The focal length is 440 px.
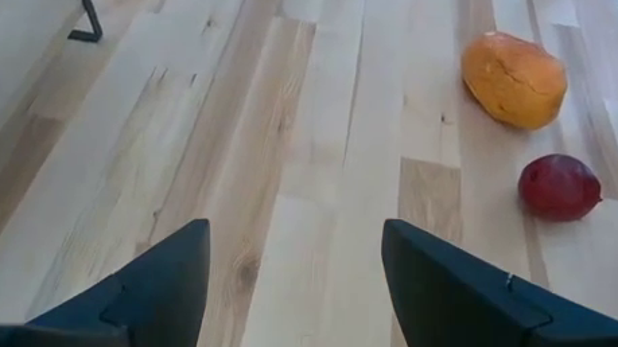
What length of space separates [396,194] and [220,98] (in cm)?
16.6

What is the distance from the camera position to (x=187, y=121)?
1.155ft

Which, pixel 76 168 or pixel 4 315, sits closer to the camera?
pixel 4 315

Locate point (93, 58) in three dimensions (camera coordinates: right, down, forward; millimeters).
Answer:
(-198, -106, 379)

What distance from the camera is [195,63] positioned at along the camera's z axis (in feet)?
1.280

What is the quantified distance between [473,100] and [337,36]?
14.0 cm

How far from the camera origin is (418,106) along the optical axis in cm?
39.4

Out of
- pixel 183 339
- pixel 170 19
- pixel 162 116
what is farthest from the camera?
pixel 170 19

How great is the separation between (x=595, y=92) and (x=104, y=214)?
446mm

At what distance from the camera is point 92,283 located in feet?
0.888

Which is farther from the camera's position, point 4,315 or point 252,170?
point 252,170

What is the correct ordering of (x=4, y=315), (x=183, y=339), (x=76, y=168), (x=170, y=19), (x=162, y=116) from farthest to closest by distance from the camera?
1. (x=170, y=19)
2. (x=162, y=116)
3. (x=76, y=168)
4. (x=4, y=315)
5. (x=183, y=339)

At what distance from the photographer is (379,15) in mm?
460

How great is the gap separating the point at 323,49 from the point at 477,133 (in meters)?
0.159

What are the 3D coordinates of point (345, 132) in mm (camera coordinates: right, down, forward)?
(29, -34, 367)

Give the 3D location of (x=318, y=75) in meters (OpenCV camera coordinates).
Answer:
(0.008, -0.089, 0.400)

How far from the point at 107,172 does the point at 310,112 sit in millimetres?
172

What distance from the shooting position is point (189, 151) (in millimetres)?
336

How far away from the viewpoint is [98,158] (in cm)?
32.2

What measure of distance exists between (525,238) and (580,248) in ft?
0.130

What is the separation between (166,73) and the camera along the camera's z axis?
1.244 ft

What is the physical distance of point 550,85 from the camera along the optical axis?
0.351 m

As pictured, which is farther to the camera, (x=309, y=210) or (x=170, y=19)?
(x=170, y=19)
